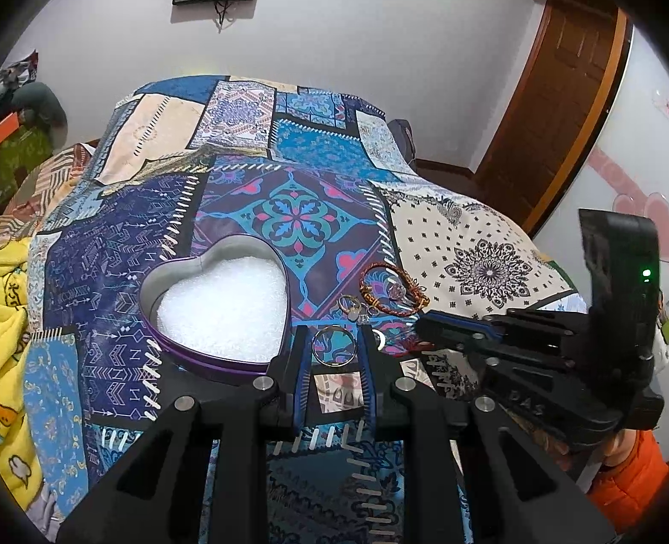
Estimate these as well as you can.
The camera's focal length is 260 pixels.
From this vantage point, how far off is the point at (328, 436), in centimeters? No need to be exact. ~13 centimeters
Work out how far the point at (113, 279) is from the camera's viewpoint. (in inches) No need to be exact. ~6 inches
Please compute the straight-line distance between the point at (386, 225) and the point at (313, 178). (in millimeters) ~99 millimeters
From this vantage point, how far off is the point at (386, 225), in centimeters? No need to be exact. ~27 centimeters
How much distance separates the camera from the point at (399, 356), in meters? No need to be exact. ~0.19 meters
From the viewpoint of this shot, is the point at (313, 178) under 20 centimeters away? no
